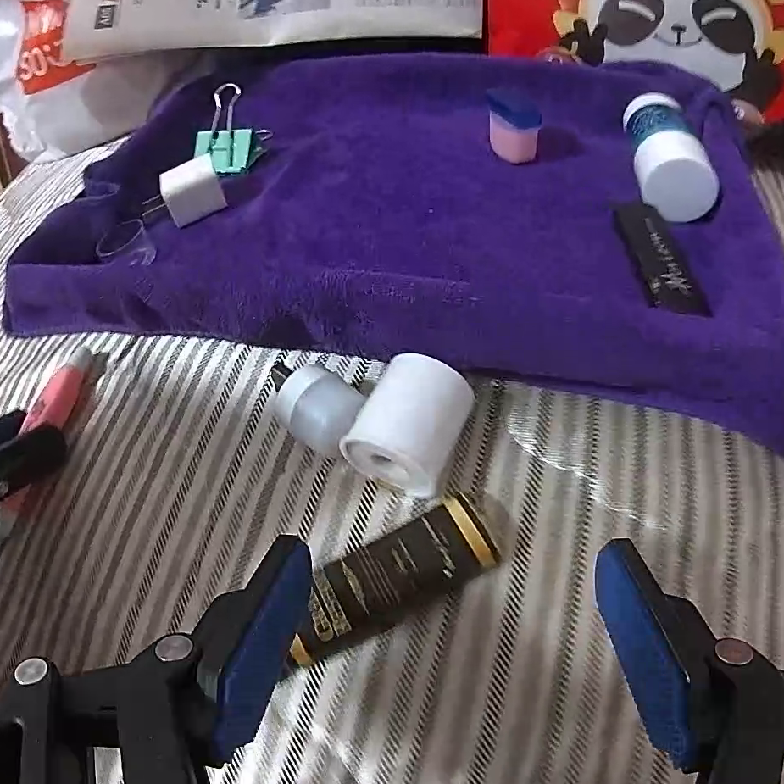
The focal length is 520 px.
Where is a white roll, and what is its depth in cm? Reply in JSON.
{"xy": [402, 436], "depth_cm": 13.5}
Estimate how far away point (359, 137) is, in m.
0.262
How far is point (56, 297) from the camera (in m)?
0.176
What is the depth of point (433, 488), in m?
0.142
